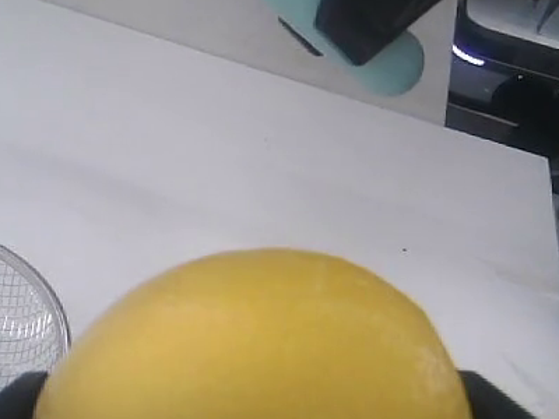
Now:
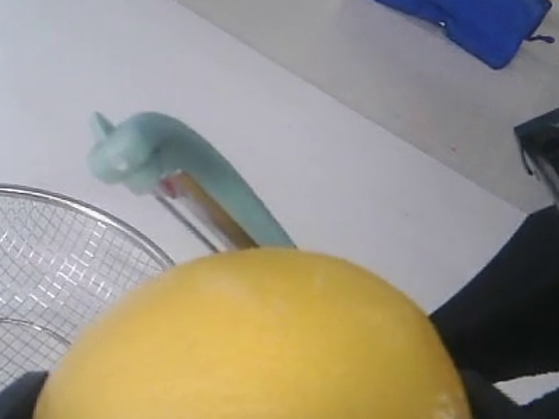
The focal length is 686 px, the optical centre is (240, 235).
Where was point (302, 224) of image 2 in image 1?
[162, 177]
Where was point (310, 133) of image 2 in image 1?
[157, 85]
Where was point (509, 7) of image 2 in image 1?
out of view
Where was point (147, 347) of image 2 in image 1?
moved
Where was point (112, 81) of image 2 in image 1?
out of view
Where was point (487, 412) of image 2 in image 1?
on the gripper
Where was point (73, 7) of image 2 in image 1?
out of view
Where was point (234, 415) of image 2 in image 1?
moved
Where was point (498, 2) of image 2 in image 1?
out of view
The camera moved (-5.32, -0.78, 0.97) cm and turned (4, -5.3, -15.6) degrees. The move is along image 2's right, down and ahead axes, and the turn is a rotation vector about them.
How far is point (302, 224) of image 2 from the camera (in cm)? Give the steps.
Match in image 1: (162, 177)
Lens distortion: small
Corrected for the turn = (162, 177) rotated by (-4, 5.3, 15.6) degrees = (237, 215)
Parallax in x = 237 - 302 = -65 px
Pixels from centre = 237 - 240 = -3 px
Depth = (focal length × move right - pixels from centre × move ahead) / parallax = (686 × (-5.32) - (-3) × 0.97) / (-65) = (-3649.52 - (-2.91)) / (-65) = -3646.61 / (-65) = 56.1 cm
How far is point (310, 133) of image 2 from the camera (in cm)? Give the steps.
Match in image 1: (157, 85)
Lens distortion: small
Corrected for the turn = (157, 85) rotated by (-4, 5.3, 15.6) degrees = (257, 127)
Parallax in x = 257 - 310 = -53 px
Pixels from centre = 257 - 240 = 17 px
Depth = (focal length × move right - pixels from centre × move ahead) / parallax = (686 × (-5.32) - 17 × 0.97) / (-53) = (-3649.52 - 16.49) / (-53) = -3666.01 / (-53) = 69.2 cm
